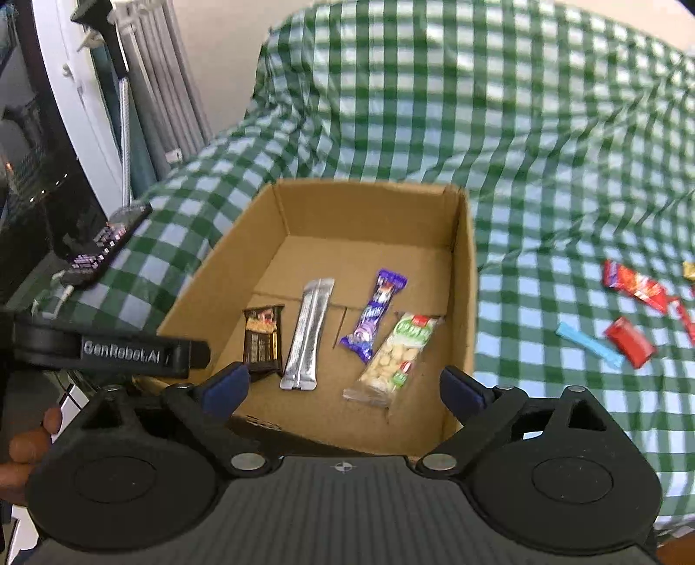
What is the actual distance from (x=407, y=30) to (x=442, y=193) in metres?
0.41

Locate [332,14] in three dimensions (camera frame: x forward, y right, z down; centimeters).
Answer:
(50.8, -2.8, -58.6)

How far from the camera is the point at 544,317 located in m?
0.38

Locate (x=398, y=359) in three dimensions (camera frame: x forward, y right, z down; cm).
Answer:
(31.2, 5.2, 6.8)

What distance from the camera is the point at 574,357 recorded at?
329 millimetres

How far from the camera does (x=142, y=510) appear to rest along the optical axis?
3.6 centimetres

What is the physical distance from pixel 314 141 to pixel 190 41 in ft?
2.15

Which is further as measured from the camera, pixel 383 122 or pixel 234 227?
pixel 383 122

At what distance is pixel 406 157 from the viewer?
0.61 metres

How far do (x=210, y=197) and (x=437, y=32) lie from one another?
53.3 cm

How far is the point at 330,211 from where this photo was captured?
0.47 metres

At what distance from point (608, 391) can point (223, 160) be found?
25.86 inches

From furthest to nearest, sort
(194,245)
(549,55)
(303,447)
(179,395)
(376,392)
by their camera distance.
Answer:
(549,55), (194,245), (376,392), (303,447), (179,395)

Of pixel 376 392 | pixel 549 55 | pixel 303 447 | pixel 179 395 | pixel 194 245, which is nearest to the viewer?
pixel 179 395

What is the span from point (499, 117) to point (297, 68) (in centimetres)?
43.8

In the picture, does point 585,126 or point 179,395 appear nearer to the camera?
point 179,395

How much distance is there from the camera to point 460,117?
54.9cm

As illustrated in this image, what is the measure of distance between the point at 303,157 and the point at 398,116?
21.2 centimetres

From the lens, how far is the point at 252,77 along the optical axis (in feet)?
2.62

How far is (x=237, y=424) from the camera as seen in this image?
213mm

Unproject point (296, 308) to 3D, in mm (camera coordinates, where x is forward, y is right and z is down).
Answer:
(414, -62, 24)

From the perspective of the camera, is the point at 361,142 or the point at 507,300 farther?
the point at 361,142

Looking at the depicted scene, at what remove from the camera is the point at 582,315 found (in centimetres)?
36.9
